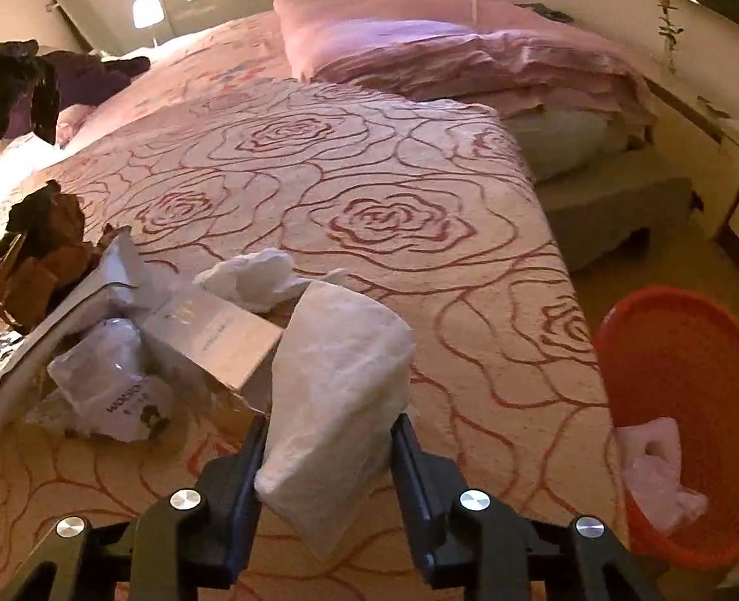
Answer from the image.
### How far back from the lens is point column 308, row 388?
Around 3.9 in.

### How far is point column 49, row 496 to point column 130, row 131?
It comes to 18.3 in.

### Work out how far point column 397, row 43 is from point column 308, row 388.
Estimated: 27.5 in.

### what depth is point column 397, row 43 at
Around 23.4 in.

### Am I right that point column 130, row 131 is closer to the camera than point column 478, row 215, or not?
no

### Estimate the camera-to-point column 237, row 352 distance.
Somewhere near 5.6 in.

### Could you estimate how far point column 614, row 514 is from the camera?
Its depth is about 4.6 in.

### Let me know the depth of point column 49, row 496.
5.0 in, roughly.

